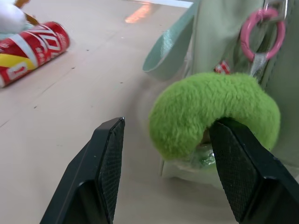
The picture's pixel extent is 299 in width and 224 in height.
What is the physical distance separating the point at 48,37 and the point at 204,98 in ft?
1.026

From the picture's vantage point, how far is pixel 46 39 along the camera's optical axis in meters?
0.298

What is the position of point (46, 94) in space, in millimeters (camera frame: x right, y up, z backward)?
(-149, 25, -264)

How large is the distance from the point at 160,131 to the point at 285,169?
1.96 inches

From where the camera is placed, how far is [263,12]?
107 millimetres

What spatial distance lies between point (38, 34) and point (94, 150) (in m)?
0.305

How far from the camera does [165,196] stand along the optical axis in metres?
0.161

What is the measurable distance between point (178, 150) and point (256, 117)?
0.039m

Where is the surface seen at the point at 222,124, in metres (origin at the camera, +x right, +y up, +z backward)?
(0.034, -0.006, -0.085)

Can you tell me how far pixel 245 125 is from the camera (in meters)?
0.085

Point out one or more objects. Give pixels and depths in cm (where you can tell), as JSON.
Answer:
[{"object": "green plush keychain", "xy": [213, 114], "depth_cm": 8.4}, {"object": "pink ring clasp", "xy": [262, 32]}]

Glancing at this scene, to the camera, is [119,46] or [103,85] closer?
[103,85]

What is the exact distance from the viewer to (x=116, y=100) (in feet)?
0.854

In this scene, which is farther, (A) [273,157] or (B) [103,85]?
(B) [103,85]

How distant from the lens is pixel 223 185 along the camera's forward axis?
0.084 m

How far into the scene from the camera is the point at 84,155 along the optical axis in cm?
6.6

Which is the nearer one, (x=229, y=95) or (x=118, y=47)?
(x=229, y=95)

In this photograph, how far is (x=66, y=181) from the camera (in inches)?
2.37
